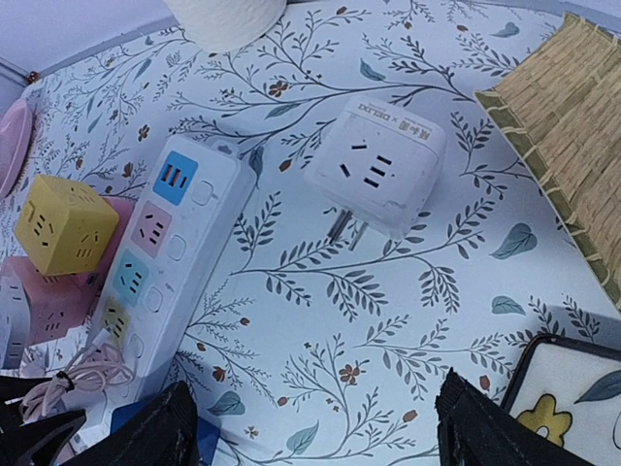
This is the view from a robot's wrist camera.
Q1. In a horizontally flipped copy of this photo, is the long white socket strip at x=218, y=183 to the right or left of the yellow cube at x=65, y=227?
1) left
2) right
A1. 1

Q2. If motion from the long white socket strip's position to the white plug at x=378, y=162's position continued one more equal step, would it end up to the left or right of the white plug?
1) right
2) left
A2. 1

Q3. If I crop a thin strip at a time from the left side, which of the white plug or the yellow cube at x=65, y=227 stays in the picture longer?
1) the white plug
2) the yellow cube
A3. 1

